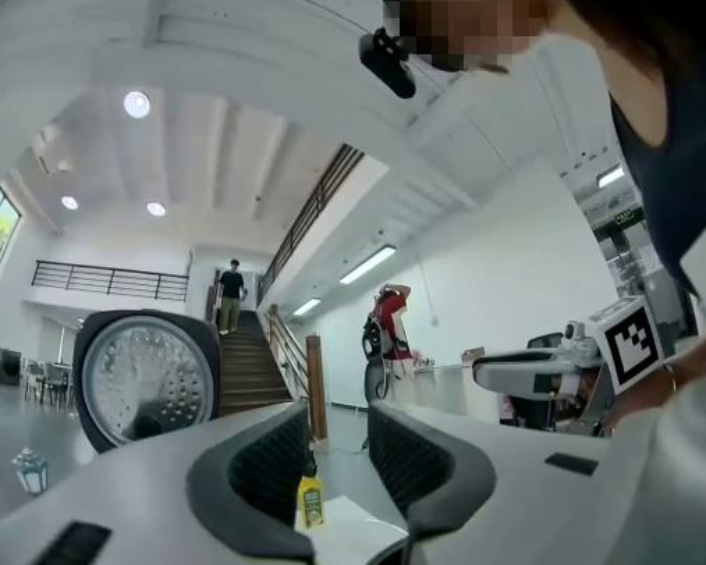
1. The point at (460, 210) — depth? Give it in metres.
2.575 metres
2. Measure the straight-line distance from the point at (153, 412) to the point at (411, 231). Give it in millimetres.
3137 millimetres
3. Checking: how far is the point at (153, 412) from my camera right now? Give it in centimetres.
20.9 centimetres
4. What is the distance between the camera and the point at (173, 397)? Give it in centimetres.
23.4 centimetres
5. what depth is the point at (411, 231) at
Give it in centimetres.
297.3 centimetres
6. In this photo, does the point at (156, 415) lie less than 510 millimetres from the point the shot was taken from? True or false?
True
